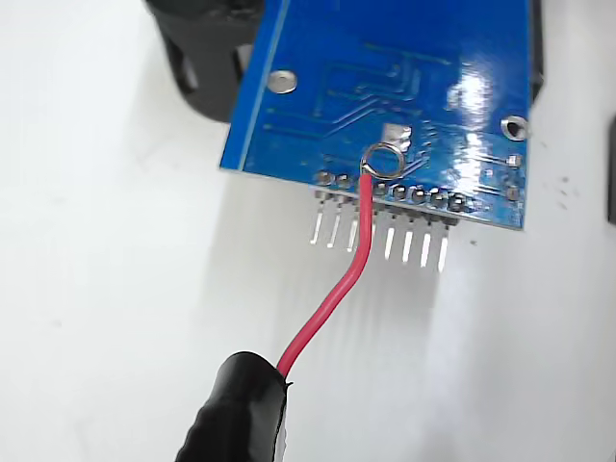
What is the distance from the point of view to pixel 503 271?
0.251 metres

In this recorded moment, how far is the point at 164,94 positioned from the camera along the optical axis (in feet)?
0.930

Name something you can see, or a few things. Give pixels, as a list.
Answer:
- blue circuit board (403, 58)
- black sleeve (236, 409)
- red wire (332, 299)

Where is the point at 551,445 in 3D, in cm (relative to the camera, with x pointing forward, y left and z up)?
(22.8, -8.6, -8.1)

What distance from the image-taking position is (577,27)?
289 mm

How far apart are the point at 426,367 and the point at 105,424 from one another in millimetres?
127

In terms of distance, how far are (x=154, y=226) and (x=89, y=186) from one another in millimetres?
38

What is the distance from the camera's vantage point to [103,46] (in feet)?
0.968

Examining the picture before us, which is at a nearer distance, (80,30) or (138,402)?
(138,402)

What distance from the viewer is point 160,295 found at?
25.4 cm

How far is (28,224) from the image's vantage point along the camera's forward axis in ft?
0.873

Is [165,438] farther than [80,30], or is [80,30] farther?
[80,30]

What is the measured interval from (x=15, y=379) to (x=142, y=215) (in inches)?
3.59

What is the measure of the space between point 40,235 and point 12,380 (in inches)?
2.58

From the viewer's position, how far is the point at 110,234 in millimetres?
263

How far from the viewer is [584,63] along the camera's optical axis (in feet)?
0.925

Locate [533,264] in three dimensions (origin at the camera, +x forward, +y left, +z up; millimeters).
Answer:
(252, -82, -12)
